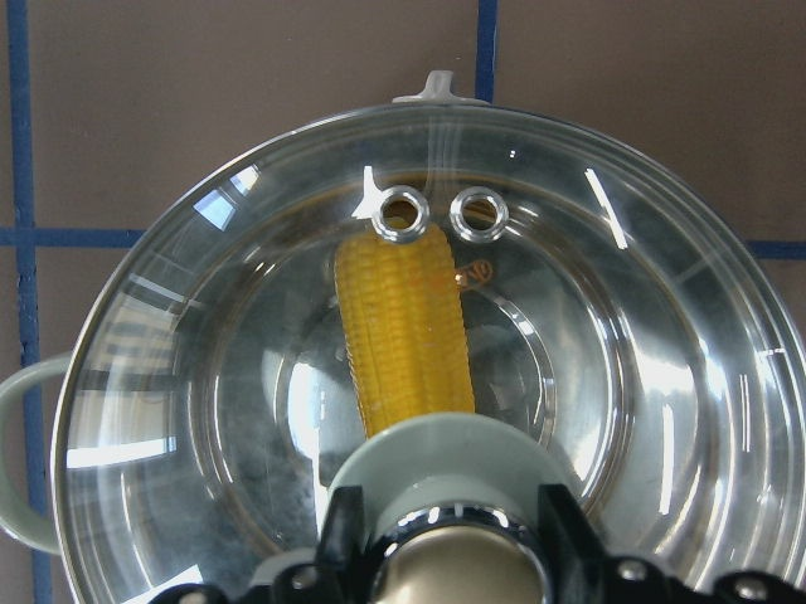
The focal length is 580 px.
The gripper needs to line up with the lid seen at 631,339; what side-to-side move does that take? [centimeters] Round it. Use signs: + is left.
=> -8
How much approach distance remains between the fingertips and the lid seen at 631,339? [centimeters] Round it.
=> 9
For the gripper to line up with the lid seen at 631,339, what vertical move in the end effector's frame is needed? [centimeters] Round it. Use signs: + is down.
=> -4
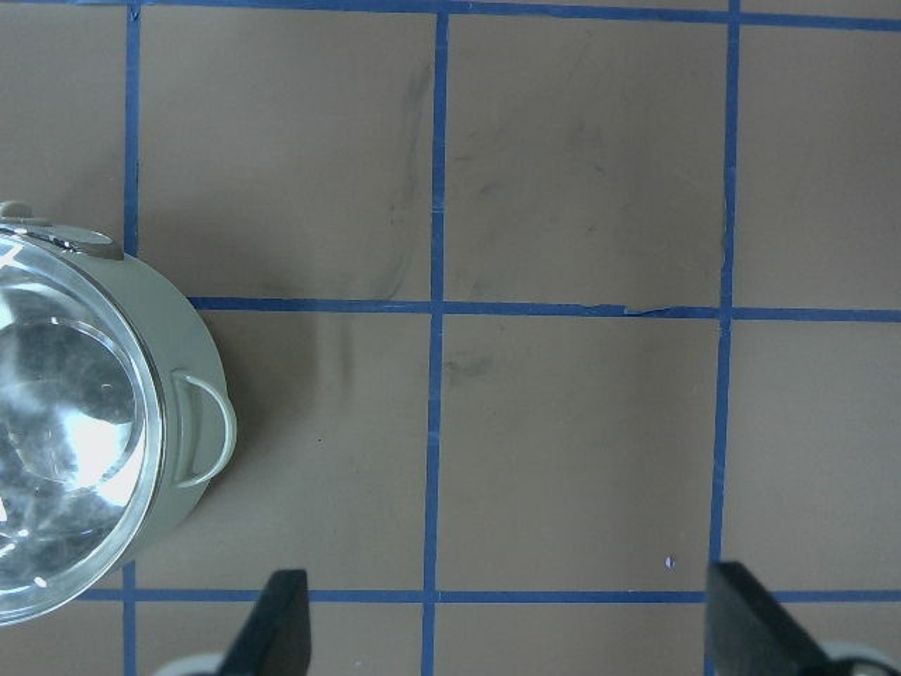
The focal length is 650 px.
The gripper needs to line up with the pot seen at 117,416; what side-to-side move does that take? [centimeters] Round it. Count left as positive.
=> +26
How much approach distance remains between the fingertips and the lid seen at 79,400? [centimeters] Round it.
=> 31
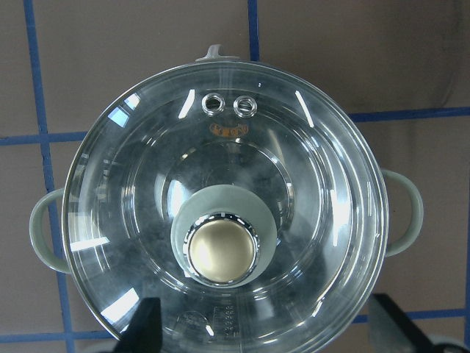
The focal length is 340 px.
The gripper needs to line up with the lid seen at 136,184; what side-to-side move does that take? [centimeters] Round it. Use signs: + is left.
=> +9
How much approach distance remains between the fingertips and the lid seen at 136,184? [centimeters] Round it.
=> 12
